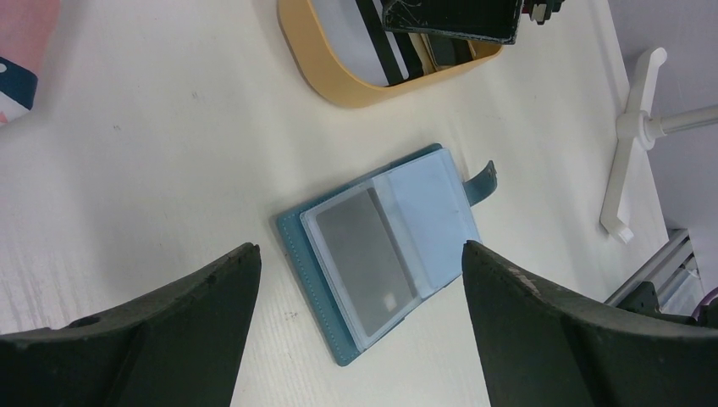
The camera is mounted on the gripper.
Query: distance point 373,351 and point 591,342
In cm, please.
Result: My estimate is 20.1 cm.
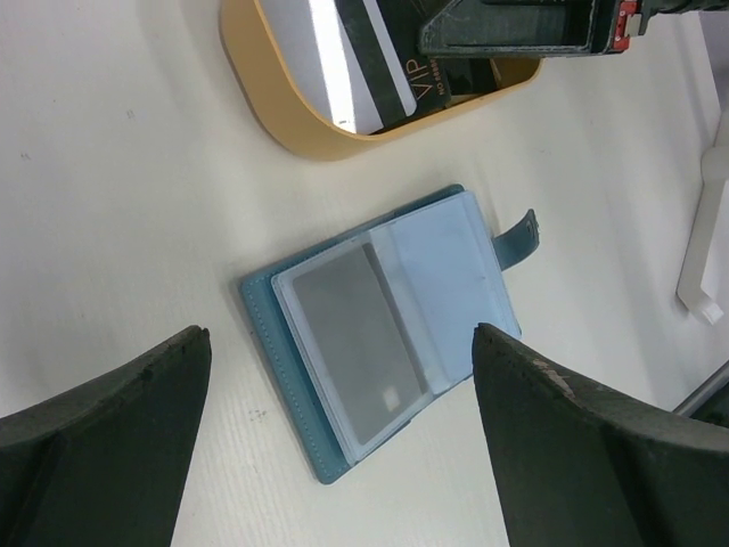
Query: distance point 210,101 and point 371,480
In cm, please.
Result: My estimate is 19.7 cm.
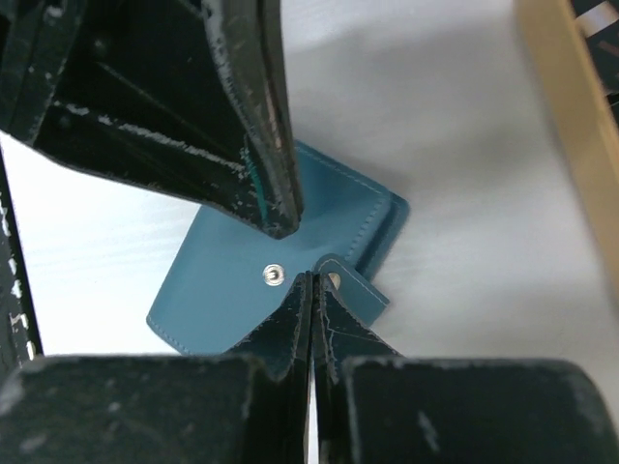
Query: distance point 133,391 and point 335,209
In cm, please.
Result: My estimate is 14.3 cm.
